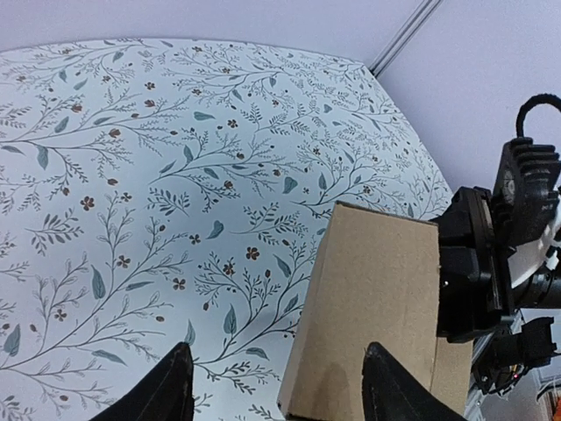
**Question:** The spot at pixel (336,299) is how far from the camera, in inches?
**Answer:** 5.1 inches

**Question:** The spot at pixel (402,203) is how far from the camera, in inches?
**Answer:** 20.4 inches

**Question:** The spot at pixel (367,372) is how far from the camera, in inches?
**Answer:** 3.5 inches

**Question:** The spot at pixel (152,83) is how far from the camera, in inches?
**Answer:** 15.9 inches

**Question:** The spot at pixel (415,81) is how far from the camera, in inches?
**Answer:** 28.3 inches

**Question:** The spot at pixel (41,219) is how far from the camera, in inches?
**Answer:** 9.9 inches

